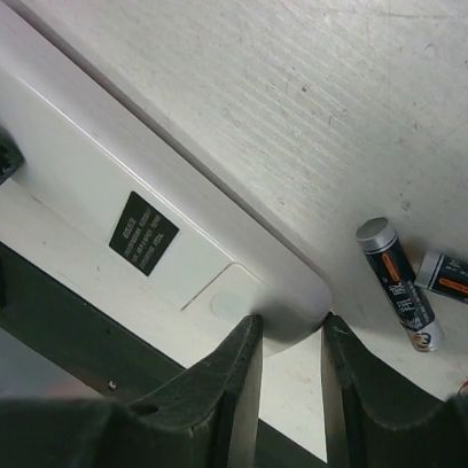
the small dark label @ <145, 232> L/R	left
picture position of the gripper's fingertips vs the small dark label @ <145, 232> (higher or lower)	lower
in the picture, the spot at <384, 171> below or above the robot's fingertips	above
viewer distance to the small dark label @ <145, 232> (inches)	5
